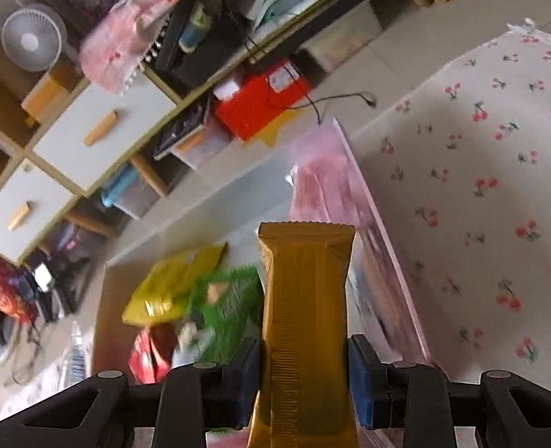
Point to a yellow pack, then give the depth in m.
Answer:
(171, 286), 0.307 m

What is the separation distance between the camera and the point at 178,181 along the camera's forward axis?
3.961 feet

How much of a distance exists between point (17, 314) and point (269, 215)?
1.440 m

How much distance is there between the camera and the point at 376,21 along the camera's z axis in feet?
3.245

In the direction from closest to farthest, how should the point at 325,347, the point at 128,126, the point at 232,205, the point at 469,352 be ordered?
1. the point at 325,347
2. the point at 469,352
3. the point at 232,205
4. the point at 128,126

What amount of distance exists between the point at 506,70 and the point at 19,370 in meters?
1.605

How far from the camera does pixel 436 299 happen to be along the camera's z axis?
22.8 cm

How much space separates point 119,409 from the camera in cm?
7.8

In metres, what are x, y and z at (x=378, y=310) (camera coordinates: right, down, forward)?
(0.050, 0.043, 0.206)

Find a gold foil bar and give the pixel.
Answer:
(305,306)

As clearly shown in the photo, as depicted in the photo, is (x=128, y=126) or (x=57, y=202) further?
(x=57, y=202)

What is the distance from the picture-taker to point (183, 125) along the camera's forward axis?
3.499 feet

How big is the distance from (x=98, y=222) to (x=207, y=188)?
401 mm

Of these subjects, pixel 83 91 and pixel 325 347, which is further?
pixel 83 91

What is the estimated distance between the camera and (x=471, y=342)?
201 millimetres

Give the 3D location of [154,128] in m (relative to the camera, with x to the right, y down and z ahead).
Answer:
(-0.302, -0.238, 1.035)

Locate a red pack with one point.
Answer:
[145, 353]

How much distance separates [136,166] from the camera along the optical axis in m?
1.125

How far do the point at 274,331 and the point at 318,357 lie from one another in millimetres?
16

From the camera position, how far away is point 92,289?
3.990 feet
